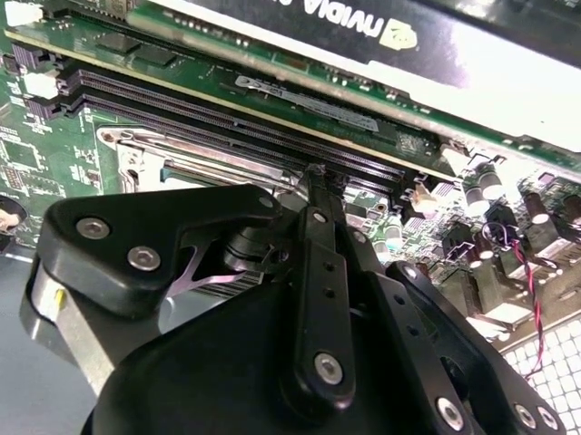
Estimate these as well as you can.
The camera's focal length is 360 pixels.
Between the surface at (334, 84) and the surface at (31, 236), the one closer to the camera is the surface at (334, 84).
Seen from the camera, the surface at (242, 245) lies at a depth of 106 mm.
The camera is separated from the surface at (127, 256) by 70 mm.
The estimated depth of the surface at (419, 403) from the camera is 64 mm.
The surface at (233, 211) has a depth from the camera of 100 mm.
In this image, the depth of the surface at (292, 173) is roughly 157 mm.
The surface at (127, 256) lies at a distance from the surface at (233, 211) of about 35 mm.
